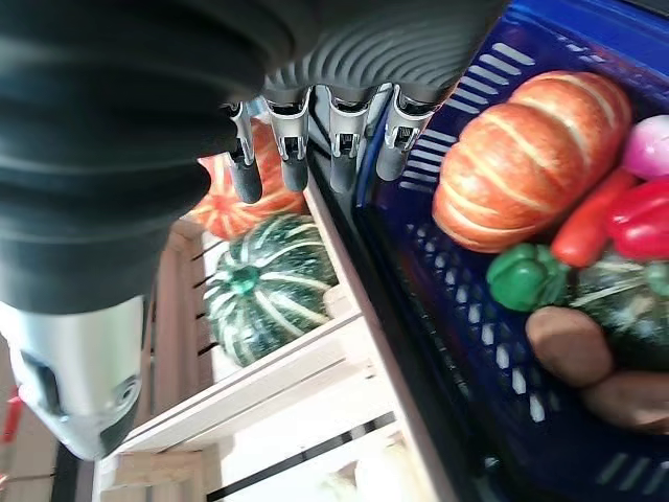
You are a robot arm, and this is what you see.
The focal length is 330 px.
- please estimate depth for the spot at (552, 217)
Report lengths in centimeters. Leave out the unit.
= 34
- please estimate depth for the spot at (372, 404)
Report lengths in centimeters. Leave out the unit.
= 47
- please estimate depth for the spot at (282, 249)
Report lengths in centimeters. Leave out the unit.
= 45
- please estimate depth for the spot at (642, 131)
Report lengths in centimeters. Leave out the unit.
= 29
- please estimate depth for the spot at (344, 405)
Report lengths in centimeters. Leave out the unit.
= 49
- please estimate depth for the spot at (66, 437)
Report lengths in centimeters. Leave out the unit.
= 8
